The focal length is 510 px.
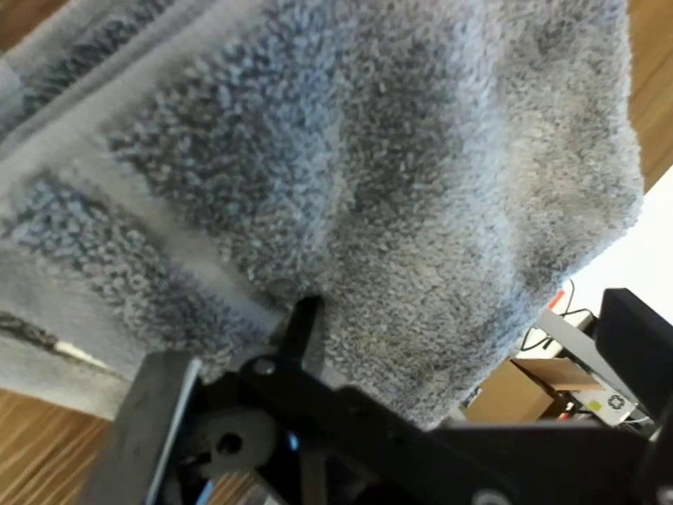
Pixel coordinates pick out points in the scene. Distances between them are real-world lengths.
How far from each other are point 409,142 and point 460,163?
1.8 cm

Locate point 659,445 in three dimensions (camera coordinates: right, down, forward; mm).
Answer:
(50, 30, 76)

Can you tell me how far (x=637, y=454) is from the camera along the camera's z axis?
8.4 cm

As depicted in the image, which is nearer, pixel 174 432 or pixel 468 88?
pixel 174 432

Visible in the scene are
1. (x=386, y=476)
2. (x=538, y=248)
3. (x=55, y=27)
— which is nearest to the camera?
(x=386, y=476)

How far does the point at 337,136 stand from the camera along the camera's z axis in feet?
0.453

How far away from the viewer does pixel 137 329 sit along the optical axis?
0.429 ft

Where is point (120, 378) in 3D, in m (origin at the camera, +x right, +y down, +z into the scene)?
(-0.057, 0.033, 0.141)

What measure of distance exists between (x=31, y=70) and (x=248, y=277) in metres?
0.066

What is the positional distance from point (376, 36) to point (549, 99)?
64 millimetres

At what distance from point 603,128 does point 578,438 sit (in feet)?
0.371

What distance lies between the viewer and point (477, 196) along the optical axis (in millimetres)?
156

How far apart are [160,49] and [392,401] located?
0.453 feet

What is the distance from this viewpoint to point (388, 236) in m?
0.153

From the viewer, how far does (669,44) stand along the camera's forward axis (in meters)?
0.184

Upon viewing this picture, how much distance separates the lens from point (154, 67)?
0.109 m

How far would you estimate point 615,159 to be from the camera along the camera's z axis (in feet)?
0.554

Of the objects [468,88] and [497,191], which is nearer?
[468,88]

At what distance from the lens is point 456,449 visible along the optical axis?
0.272 feet

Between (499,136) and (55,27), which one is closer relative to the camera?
(55,27)

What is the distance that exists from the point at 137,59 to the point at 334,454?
0.286ft

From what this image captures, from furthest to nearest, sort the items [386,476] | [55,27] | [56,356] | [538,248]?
[538,248]
[56,356]
[55,27]
[386,476]

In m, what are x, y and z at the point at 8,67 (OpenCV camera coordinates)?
(-0.061, -0.035, 0.102)
